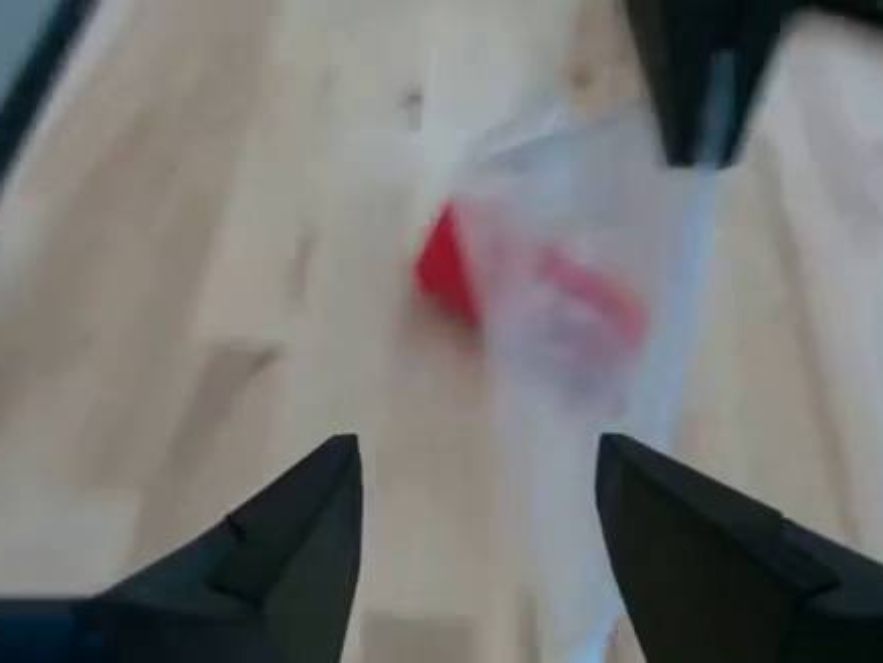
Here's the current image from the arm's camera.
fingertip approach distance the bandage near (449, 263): 20 cm
